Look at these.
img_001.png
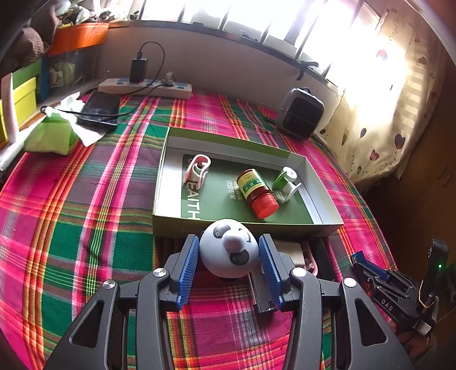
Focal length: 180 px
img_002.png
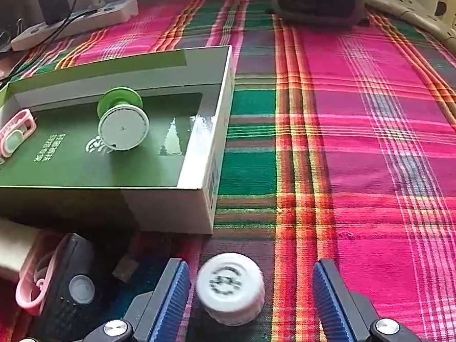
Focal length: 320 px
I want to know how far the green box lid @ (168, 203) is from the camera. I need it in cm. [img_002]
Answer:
Roughly 13.8 centimeters
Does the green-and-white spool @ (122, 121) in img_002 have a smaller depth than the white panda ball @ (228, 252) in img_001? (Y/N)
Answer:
N
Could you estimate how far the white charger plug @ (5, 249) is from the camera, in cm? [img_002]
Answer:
Roughly 13.2 centimeters
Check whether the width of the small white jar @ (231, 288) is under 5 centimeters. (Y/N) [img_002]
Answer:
Y
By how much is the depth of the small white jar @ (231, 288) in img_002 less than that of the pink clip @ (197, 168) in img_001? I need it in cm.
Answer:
9.2 centimeters
